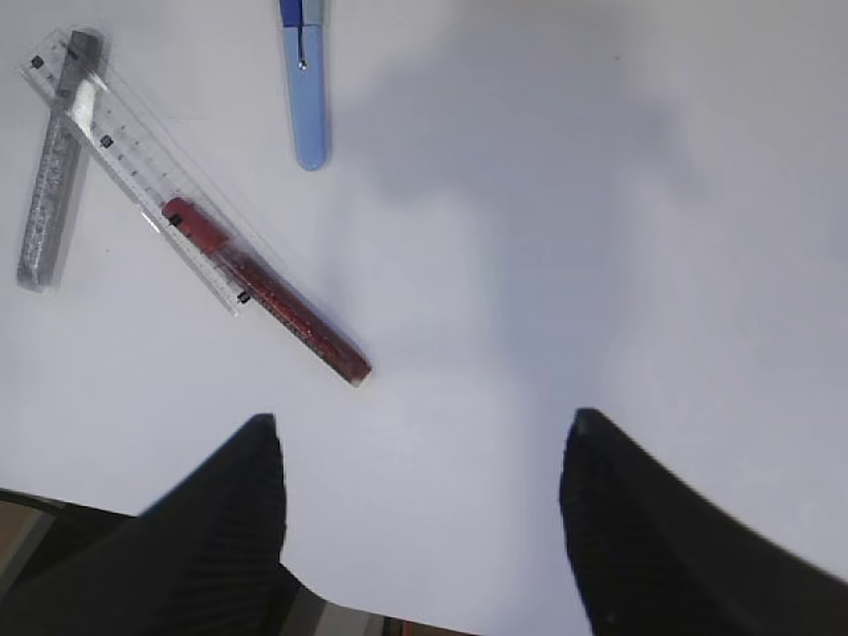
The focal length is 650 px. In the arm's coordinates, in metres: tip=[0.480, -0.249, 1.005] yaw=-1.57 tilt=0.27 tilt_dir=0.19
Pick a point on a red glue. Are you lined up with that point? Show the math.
Red glue: at (272, 298)
Spot straight below the gripper: (434, 275)
Offset right in the picture ≈ -0.081 m
Offset up in the picture ≈ -0.011 m
Picture right, in the arm's axes = (cos(yaw), sin(yaw)) = (cos(-1.57), sin(-1.57)) = (0.001, -1.000)
Picture up, in the arm's axes = (-sin(yaw), cos(yaw)) = (1.000, 0.001)
Move = offset right · picture right + offset up · picture up = -0.081 · (0.001, -1.000) + (-0.011) · (1.000, 0.001) = (-0.011, 0.081) m
New position = tip + move = (0.480, -0.249) + (-0.011, 0.081) = (0.469, -0.168) m
Distance to move = √((-0.011)² + 0.081²) = 0.082 m
Lined up (within 0.02 m)? 0.082 ≥ 0.02, so no
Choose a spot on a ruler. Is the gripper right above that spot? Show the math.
Ruler: at (134, 147)
Spot straight below the gripper: (434, 275)
Offset right in the picture ≈ -0.151 m
Offset up in the picture ≈ 0.063 m
Picture right, in the arm's axes = (cos(yaw), sin(yaw)) = (cos(-1.57), sin(-1.57)) = (0.001, -1.000)
Picture up, in the arm's axes = (-sin(yaw), cos(yaw)) = (1.000, 0.001)
Move = offset right · picture right + offset up · picture up = -0.151 · (0.001, -1.000) + 0.063 · (1.000, 0.001) = (0.063, 0.151) m
New position = tip + move = (0.480, -0.249) + (0.063, 0.151) = (0.543, -0.098) m
Distance to move = √(0.063² + 0.151²) = 0.164 m
Lined up (within 0.02 m)? 0.164 ≥ 0.02, so no
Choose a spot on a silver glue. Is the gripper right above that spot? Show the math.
Silver glue: at (53, 174)
Spot straight below the gripper: (434, 275)
Offset right in the picture ≈ -0.189 m
Offset up in the picture ≈ 0.050 m
Picture right, in the arm's axes = (cos(yaw), sin(yaw)) = (cos(-1.57), sin(-1.57)) = (0.001, -1.000)
Picture up, in the arm's axes = (-sin(yaw), cos(yaw)) = (1.000, 0.001)
Move = offset right · picture right + offset up · picture up = -0.189 · (0.001, -1.000) + 0.050 · (1.000, 0.001) = (0.050, 0.189) m
New position = tip + move = (0.480, -0.249) + (0.050, 0.189) = (0.530, -0.060) m
Distance to move = √(0.050² + 0.189²) = 0.196 m
Lined up (within 0.02 m)? 0.196 ≥ 0.02, so no
